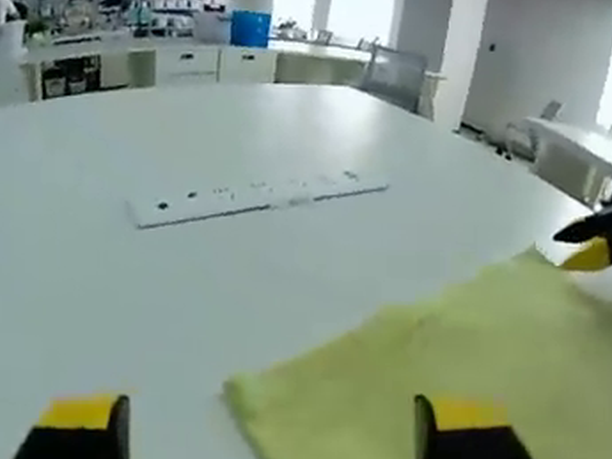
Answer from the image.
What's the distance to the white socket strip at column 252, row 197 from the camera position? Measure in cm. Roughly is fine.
37 centimeters.
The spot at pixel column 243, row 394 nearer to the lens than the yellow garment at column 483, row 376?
Yes.
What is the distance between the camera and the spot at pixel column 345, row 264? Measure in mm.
301 millimeters.
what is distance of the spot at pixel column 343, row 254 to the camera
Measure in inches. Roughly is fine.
12 inches.
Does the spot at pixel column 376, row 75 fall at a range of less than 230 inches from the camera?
Yes.
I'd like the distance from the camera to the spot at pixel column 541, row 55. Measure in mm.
3500 millimeters.
